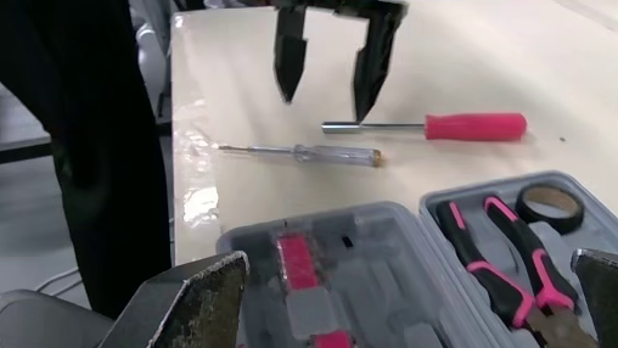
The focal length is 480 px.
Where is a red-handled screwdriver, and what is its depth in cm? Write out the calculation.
Pixel: (455, 127)
Endpoints: (321, 127), (526, 127)
Span in the image = 526 - 321 = 205 px
Actual span: about 16.7 cm
Depth = focal length * actual span / span in the image = 480 * 16.7 / 205 = 39.1 cm
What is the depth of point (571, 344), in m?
0.229
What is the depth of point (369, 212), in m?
0.295
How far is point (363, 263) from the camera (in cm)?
28.0
